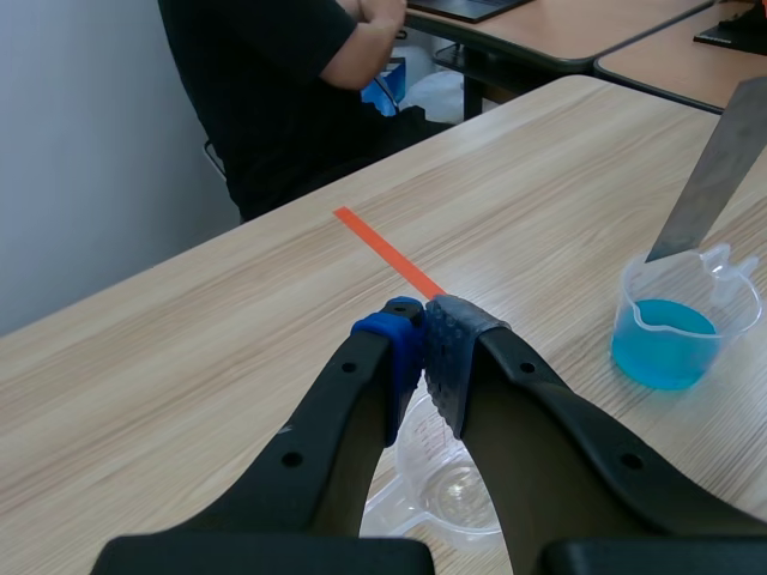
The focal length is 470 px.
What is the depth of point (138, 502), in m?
0.373
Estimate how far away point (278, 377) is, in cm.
44.3
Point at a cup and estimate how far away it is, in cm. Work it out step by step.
Position in the image: (688, 304)
Endpoints: (687, 252), (687, 387)
Span in the image = 387 − 252 = 135 px
Physical span ≈ 10.9 cm
Depth = focal length × physical span / span in the image = 470 × 10.9 / 135 = 37.9 cm
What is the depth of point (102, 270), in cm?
85.9
